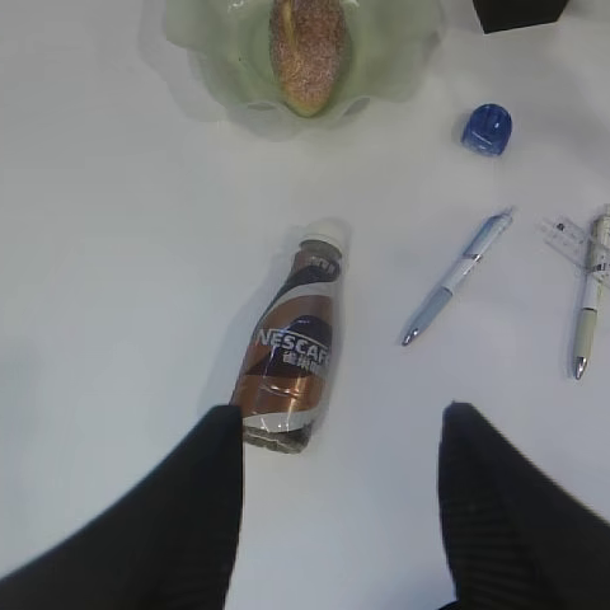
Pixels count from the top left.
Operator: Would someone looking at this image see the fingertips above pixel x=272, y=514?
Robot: yes
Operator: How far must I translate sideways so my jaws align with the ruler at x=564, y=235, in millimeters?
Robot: 183 right
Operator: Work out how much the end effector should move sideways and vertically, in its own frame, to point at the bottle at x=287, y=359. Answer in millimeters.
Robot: 32 left, 117 down
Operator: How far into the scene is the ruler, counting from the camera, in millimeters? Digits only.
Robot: 504
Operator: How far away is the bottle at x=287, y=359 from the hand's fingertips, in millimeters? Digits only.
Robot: 286
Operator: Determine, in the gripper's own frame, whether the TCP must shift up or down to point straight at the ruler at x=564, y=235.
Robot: down
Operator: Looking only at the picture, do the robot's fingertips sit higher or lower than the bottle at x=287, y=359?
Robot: lower
